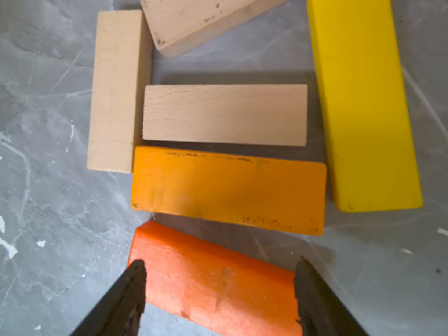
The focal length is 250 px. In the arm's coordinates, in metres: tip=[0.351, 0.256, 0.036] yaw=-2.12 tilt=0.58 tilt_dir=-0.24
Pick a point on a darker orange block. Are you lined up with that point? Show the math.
Darker orange block: pixel (217, 285)
Where the gripper would land: (222, 259)
Gap right in the image: about -0.002 m
Gap up in the image: about -0.010 m
Image right, in the arm's axes = (cos(yaw), sin(yaw)) = (cos(-2.12), sin(-2.12)) = (-0.522, -0.853)
Image up, in the arm's axes = (-sin(yaw), cos(yaw)) = (0.853, -0.522)
Move = gap right * image right + gap up * image up = -0.002 * (-0.522, -0.853) + (-0.010) * (0.853, -0.522) = (-0.007, 0.007) m
New position = tip + move = (0.351, 0.256) + (-0.007, 0.007) = (0.344, 0.263) m
Distance to move = sqrt((-0.007)^2 + 0.007^2) = 0.010 m
Lined up (within 0.02 m)? 0.010 < 0.02, so yes
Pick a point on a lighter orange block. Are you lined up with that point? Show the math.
Lighter orange block: pixel (229, 190)
Where the gripper would land: (222, 259)
Gap right in the image: about 0.003 m
Gap up in the image: about 0.028 m
Image right, in the arm's axes = (cos(yaw), sin(yaw)) = (cos(-2.12), sin(-2.12)) = (-0.522, -0.853)
Image up, in the arm's axes = (-sin(yaw), cos(yaw)) = (0.853, -0.522)
Move = gap right * image right + gap up * image up = 0.003 * (-0.522, -0.853) + 0.028 * (0.853, -0.522) = (0.022, -0.017) m
New position = tip + move = (0.351, 0.256) + (0.022, -0.017) = (0.373, 0.239) m
Distance to move = sqrt(0.022^2 + (-0.017)^2) = 0.028 m
Lined up (within 0.02 m)? 0.028 >= 0.02, so no
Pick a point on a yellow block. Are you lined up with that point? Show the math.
Yellow block: pixel (361, 90)
Where the gripper would land: (222, 259)
Gap right in the image: about 0.058 m
Gap up in the image: about 0.068 m
Image right, in the arm's axes = (cos(yaw), sin(yaw)) = (cos(-2.12), sin(-2.12)) = (-0.522, -0.853)
Image up, in the arm's axes = (-sin(yaw), cos(yaw)) = (0.853, -0.522)
Move = gap right * image right + gap up * image up = 0.058 * (-0.522, -0.853) + 0.068 * (0.853, -0.522) = (0.028, -0.085) m
New position = tip + move = (0.351, 0.256) + (0.028, -0.085) = (0.379, 0.171) m
Distance to move = sqrt(0.028^2 + (-0.085)^2) = 0.089 m
Lined up (within 0.02 m)? 0.089 >= 0.02, so no
